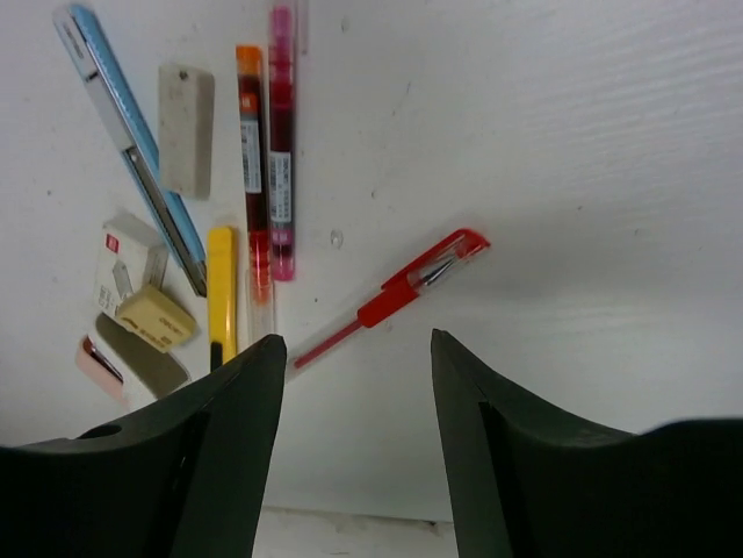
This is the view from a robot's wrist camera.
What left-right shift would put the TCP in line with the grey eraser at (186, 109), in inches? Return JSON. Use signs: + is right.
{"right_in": -2.9}
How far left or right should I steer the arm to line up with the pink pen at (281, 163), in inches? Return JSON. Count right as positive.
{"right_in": -1.3}
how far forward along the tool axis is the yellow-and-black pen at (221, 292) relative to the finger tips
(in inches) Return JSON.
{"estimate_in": 2.4}
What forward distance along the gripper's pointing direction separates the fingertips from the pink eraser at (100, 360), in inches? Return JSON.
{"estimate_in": 2.1}
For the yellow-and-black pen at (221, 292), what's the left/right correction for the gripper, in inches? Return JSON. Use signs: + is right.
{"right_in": -2.8}
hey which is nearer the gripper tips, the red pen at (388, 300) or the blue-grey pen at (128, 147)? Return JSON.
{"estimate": "red pen"}
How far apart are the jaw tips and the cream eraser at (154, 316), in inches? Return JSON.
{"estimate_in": 5.3}
